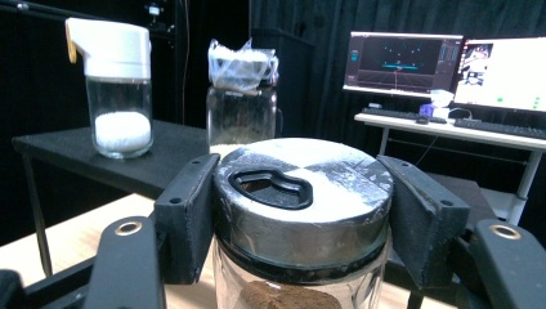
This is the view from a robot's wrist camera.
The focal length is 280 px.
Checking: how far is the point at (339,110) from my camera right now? 2.11 m.
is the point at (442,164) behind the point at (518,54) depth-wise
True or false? True.
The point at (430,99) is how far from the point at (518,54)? 0.42 m.
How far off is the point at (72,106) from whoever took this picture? 1.12 m.
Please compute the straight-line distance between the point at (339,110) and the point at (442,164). 0.78 m.
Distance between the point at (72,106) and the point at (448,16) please 2.07 m.
